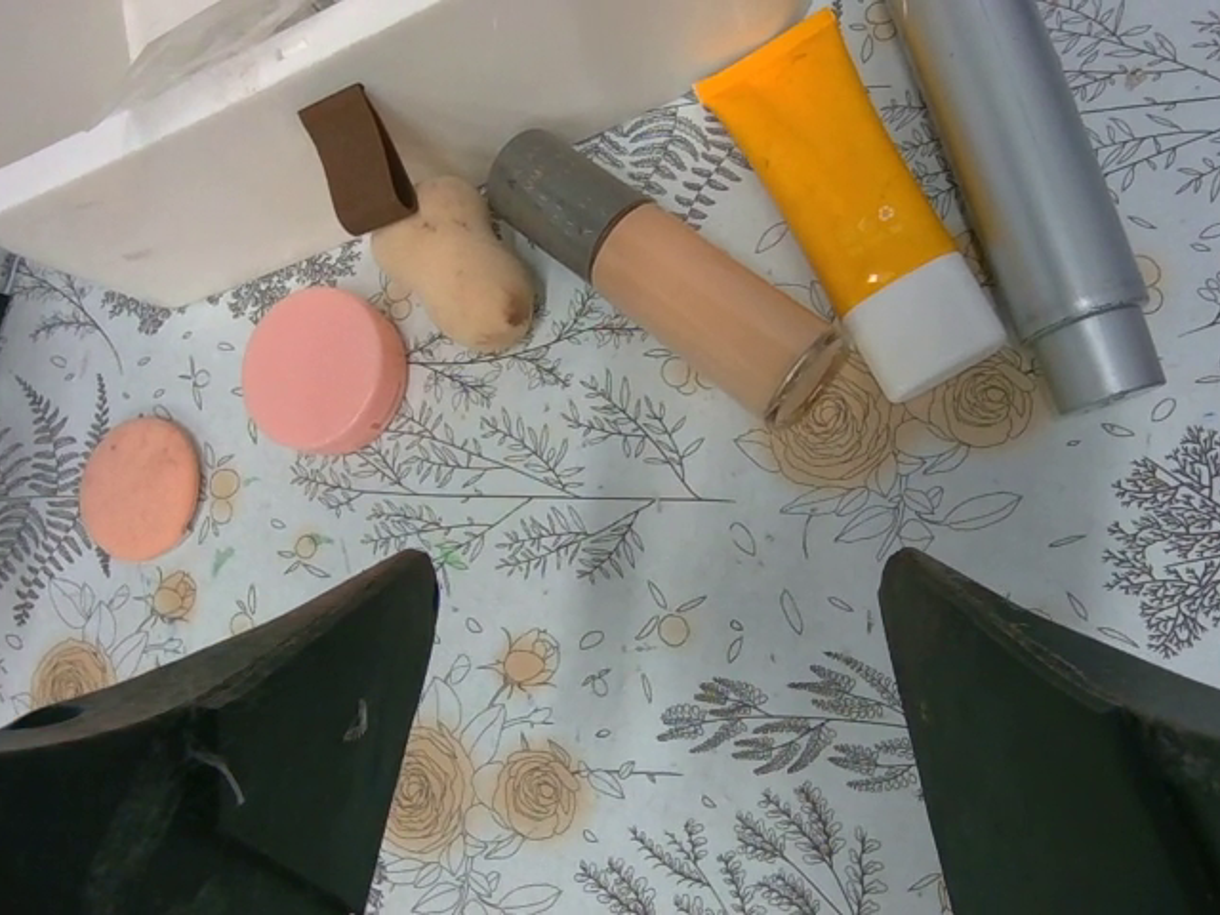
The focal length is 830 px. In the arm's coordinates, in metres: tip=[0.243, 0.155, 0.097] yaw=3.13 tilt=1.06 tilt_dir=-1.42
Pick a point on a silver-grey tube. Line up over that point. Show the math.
Silver-grey tube: pixel (988, 65)
Spot straight below the gripper: (753, 578)
Gap right in the picture ≈ 0.070 m
Gap up in the picture ≈ 0.128 m
Picture right, in the arm's axes = (cos(yaw), sin(yaw)) = (cos(3.13), sin(3.13)) = (-1.000, 0.012)
Picture up, in the arm's axes = (-sin(yaw), cos(yaw)) = (-0.012, -1.000)
Move = gap right · picture right + gap up · picture up = 0.070 · (-1.000, 0.012) + 0.128 · (-0.012, -1.000) = (-0.072, -0.127) m
Target = tip + move = (0.243, 0.155) + (-0.072, -0.127) = (0.171, 0.028) m
Length of the move = √((-0.072)² + (-0.127)²) = 0.146 m
Lined up before the move (within 0.02 m)? 0.146 ≥ 0.02, so no
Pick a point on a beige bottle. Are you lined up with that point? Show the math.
Beige bottle: pixel (757, 344)
Spot straight below the gripper: (753, 578)
Gap right in the picture ≈ 0.008 m
Gap up in the picture ≈ 0.060 m
Picture right, in the arm's axes = (cos(yaw), sin(yaw)) = (cos(3.13), sin(3.13)) = (-1.000, 0.012)
Picture up, in the arm's axes = (-sin(yaw), cos(yaw)) = (-0.012, -1.000)
Move = gap right · picture right + gap up · picture up = 0.008 · (-1.000, 0.012) + 0.060 · (-0.012, -1.000) = (-0.009, -0.060) m
Target = tip + move = (0.243, 0.155) + (-0.009, -0.060) = (0.234, 0.095) m
Length of the move = √((-0.009)² + (-0.060)²) = 0.061 m
Lined up (within 0.02 m)? 0.061 ≥ 0.02, so no
